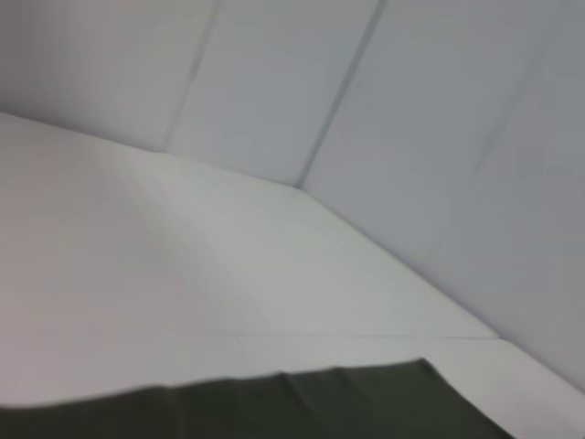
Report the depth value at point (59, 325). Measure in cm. About 43 centimetres.
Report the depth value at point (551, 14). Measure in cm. About 96 centimetres.
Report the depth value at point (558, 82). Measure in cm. About 93 centimetres.
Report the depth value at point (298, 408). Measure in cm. About 46 centimetres.
